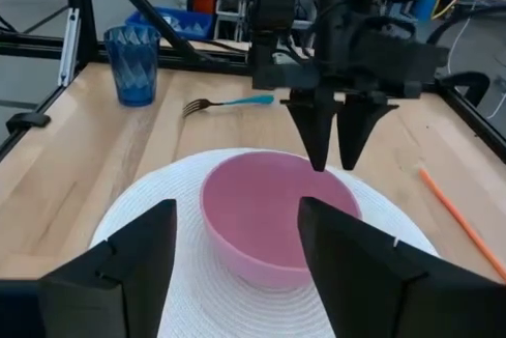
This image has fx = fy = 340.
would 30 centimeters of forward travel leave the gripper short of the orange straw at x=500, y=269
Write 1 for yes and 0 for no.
0
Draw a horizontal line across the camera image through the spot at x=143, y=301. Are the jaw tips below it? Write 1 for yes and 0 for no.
0
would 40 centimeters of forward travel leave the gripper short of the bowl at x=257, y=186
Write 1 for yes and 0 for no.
0
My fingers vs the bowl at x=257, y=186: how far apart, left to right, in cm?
4.5 centimeters right
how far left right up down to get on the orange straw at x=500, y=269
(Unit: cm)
30.2 centimeters right / 18.2 centimeters down
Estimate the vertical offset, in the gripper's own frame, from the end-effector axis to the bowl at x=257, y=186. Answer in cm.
10.3 centimeters down
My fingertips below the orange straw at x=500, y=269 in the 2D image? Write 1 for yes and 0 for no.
0
